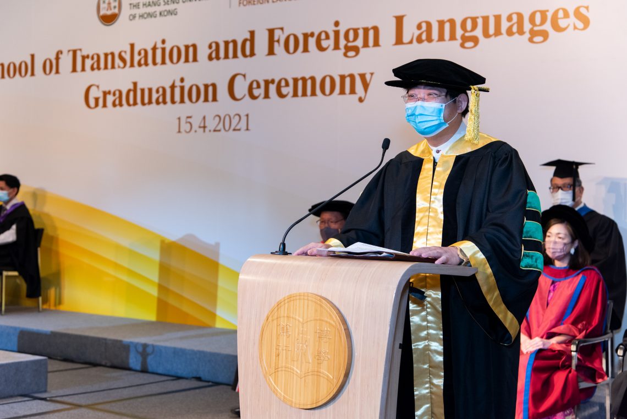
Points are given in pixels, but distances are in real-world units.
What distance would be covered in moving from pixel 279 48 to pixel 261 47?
6.8 inches

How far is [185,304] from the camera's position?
6430 millimetres

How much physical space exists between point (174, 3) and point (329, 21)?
62.4 inches

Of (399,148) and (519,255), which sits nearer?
(519,255)

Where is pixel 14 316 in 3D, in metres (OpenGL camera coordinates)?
(-2.60, -0.93, -6.71)

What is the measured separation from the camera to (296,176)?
19.1ft

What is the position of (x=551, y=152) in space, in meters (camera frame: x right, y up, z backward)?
(1.50, 0.36, -4.87)

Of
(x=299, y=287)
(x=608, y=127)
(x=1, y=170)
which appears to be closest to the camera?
(x=299, y=287)

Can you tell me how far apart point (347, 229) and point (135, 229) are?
4630mm

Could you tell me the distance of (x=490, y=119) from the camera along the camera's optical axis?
200 inches

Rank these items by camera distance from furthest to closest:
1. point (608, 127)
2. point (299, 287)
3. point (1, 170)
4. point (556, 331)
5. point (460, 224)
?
point (1, 170)
point (608, 127)
point (556, 331)
point (460, 224)
point (299, 287)

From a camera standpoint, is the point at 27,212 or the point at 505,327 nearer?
the point at 505,327

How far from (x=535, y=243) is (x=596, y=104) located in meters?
2.92

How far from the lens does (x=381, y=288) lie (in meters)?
1.70

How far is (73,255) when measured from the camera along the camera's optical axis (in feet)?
23.5

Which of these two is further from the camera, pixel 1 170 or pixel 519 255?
pixel 1 170

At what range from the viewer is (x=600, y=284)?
3.89 meters

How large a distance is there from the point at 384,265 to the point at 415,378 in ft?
1.80

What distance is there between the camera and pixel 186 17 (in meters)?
6.50

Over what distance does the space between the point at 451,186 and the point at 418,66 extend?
36 centimetres

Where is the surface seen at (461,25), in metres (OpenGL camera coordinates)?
(1.00, 1.24, -5.21)

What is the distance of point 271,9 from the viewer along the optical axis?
6031 mm

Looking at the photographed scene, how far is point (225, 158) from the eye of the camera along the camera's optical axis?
619 cm
